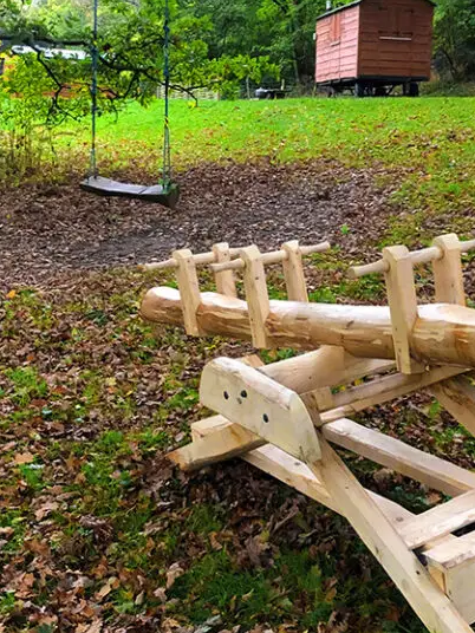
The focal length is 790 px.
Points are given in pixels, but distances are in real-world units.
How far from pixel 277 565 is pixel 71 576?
113 cm

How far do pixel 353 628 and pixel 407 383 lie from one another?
3.88 feet

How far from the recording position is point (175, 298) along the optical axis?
4.78m

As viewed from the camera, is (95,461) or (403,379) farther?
(95,461)

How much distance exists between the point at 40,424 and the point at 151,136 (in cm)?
1576

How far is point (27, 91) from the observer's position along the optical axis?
14438mm

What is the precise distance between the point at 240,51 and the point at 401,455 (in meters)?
36.4

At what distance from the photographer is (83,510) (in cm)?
500

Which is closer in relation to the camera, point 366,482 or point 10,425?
point 366,482

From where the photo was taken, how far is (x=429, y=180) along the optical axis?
1150 centimetres

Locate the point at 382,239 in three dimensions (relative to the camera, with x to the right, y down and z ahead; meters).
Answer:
(1.73, -0.92, 9.33)

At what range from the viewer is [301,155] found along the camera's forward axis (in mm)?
15440

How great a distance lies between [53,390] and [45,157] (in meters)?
10.6

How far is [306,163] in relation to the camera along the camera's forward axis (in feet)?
47.9

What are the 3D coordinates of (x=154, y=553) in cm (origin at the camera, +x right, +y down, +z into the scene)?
(-46, 132, 450)

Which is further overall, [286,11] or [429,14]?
[286,11]

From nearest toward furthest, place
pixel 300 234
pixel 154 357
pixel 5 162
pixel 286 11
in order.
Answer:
pixel 154 357 < pixel 300 234 < pixel 5 162 < pixel 286 11

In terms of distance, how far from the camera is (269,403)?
3.59 m

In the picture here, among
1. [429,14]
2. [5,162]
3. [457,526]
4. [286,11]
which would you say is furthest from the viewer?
[286,11]

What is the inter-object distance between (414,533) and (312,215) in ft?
25.9

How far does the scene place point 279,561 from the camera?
166 inches

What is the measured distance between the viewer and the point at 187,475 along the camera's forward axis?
511 cm

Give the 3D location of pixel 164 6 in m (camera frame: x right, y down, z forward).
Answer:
(-1.06, -4.59, 11.77)
